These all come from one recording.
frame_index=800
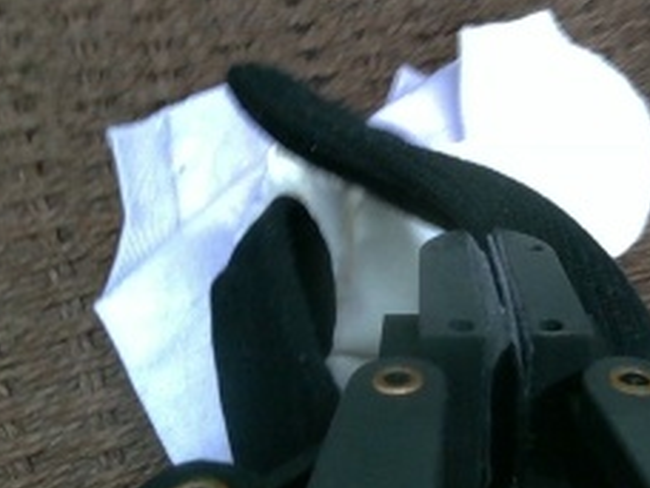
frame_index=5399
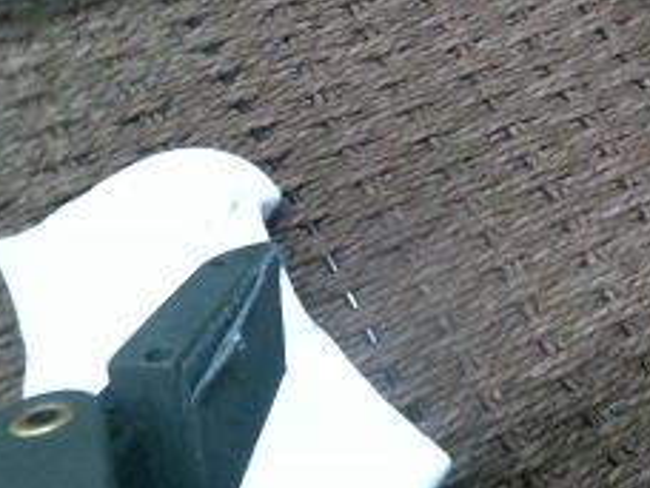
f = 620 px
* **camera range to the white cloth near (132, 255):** 0.177 m.
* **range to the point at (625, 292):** 0.179 m.
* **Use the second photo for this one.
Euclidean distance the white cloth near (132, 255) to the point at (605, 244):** 0.140 m.
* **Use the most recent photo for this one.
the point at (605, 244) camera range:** 0.185 m.
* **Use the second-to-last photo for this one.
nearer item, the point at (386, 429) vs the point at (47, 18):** The point at (386, 429).
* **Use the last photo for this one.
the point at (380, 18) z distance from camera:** 0.209 m.
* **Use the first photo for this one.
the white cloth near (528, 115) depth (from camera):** 0.208 m.
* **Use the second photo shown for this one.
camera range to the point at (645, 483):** 0.162 m.
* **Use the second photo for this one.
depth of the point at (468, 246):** 0.186 m.
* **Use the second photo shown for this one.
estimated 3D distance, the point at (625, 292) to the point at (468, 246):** 0.051 m.
